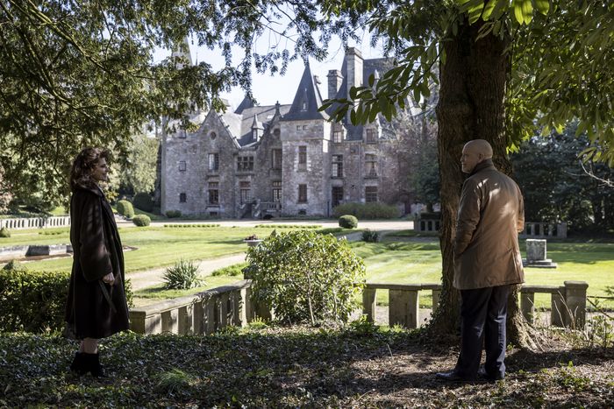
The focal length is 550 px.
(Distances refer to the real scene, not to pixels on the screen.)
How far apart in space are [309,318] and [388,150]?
34.9 m

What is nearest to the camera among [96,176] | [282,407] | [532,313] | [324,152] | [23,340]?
[282,407]

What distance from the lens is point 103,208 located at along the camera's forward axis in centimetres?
392

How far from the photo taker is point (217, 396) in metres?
3.38

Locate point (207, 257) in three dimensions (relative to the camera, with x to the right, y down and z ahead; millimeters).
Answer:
(-2840, 1527, 15711)

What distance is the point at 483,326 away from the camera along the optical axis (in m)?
3.70

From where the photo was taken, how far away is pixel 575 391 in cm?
333

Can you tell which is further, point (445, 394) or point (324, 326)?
point (324, 326)

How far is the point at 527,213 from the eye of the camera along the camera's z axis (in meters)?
24.3

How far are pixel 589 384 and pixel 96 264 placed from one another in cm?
329

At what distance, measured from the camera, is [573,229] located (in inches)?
939

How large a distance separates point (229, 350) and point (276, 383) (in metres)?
1.04

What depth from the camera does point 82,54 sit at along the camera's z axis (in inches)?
272

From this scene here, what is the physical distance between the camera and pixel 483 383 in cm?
364

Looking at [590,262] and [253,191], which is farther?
[253,191]

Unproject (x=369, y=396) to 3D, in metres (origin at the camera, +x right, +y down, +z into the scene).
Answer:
(0.39, 1.19, 3.40)

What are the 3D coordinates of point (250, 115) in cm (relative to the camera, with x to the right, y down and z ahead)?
(-516, -816, 5022)

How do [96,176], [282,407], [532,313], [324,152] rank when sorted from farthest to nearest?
[324,152]
[532,313]
[96,176]
[282,407]

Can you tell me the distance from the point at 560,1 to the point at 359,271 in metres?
3.59

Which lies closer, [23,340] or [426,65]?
[426,65]

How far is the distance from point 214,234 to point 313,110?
19442 mm

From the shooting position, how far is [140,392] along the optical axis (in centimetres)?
340

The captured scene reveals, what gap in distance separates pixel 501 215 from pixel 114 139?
5.54m
